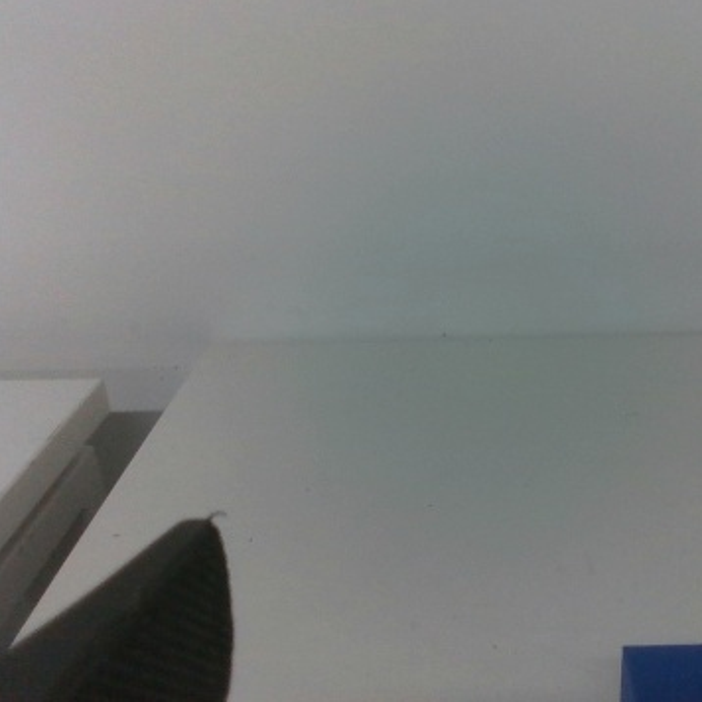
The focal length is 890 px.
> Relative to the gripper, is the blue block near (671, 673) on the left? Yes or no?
No
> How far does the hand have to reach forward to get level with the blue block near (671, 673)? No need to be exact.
Approx. 14cm
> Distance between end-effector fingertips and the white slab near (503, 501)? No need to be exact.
Approx. 35cm
